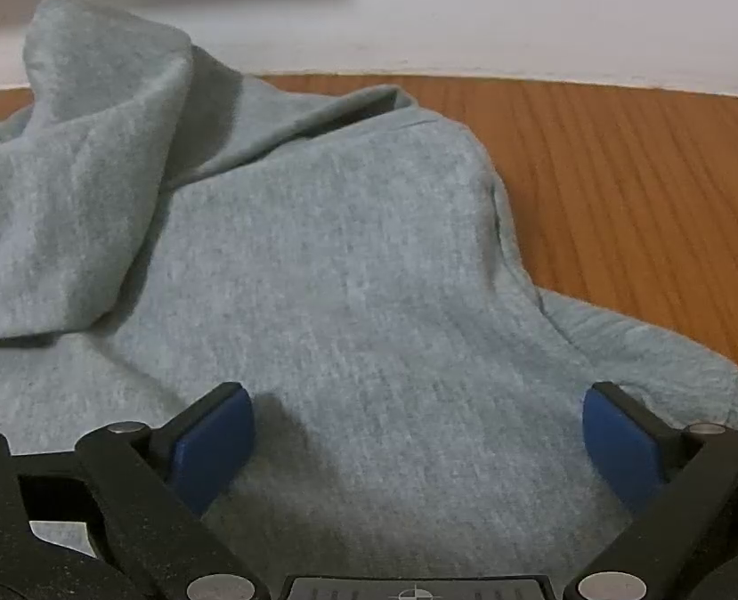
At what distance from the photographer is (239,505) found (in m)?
0.127

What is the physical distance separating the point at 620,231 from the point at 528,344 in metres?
0.101

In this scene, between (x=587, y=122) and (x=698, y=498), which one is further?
(x=587, y=122)

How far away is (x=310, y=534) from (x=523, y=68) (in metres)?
0.265

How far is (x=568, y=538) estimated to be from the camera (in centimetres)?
11.8

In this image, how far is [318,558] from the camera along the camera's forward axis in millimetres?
120

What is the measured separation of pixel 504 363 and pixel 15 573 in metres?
0.107

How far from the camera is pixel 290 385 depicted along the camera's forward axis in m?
0.146

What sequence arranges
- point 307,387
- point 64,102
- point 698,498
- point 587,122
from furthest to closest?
point 587,122 > point 64,102 > point 307,387 > point 698,498

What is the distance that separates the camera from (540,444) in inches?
5.07

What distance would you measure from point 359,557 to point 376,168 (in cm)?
10.9

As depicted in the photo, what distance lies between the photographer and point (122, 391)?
0.488 ft

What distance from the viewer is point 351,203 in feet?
0.594

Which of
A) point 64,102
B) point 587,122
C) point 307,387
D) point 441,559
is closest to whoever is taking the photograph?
point 441,559

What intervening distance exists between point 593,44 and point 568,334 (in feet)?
0.691

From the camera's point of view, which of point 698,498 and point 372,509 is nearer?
point 698,498

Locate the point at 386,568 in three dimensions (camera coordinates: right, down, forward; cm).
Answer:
(0.3, 5.0, 11.9)

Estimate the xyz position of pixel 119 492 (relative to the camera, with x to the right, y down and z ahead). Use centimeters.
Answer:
(-3.2, 2.5, 7.9)

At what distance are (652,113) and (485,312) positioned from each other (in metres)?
0.199

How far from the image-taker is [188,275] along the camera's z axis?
0.576 ft

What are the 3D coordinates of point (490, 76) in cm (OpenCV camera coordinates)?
(6.0, -11.2, 31.9)

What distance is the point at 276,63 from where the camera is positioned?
0.328 m

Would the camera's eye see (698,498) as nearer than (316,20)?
Yes
